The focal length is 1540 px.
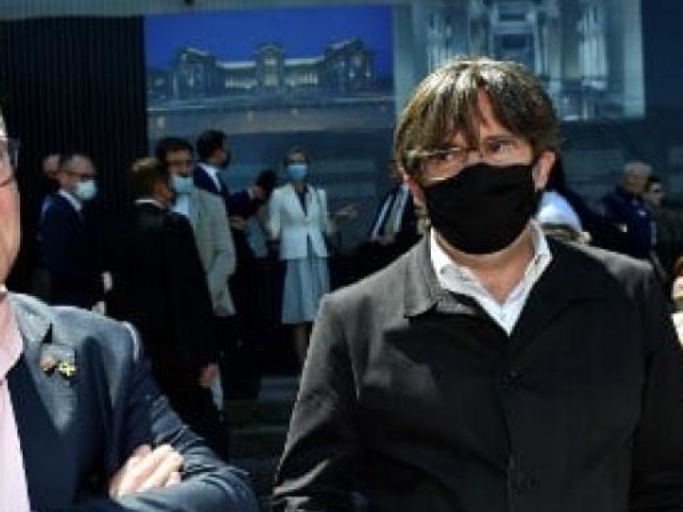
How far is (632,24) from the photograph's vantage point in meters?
12.2

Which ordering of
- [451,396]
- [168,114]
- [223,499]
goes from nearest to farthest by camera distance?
[223,499], [451,396], [168,114]

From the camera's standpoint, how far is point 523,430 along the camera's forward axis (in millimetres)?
2950

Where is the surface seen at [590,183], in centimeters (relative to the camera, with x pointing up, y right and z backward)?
(56, 191, -1206)

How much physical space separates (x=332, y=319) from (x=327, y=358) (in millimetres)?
80

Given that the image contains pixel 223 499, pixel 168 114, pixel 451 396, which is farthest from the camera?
pixel 168 114

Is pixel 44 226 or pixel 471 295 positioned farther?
pixel 44 226

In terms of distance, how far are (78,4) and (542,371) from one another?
968cm

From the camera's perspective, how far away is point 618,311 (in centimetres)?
309

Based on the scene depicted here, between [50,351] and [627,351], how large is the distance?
4.20ft

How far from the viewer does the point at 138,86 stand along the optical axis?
11908 mm

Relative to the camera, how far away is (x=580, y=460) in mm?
2982

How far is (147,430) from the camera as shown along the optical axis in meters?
2.31

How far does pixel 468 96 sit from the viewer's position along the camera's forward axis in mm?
3061

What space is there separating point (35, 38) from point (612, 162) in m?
4.59

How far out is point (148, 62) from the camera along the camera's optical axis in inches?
472

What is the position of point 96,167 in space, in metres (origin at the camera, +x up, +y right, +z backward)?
(0.69, -1.90, -11.86)

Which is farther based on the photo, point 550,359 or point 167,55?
point 167,55

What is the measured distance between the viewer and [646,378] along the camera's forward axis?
122 inches

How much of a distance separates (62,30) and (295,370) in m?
3.23

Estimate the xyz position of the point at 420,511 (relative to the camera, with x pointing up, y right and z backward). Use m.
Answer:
(-0.49, 0.15, -2.99)

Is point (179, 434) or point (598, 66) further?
point (598, 66)

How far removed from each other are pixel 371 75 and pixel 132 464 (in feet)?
32.8
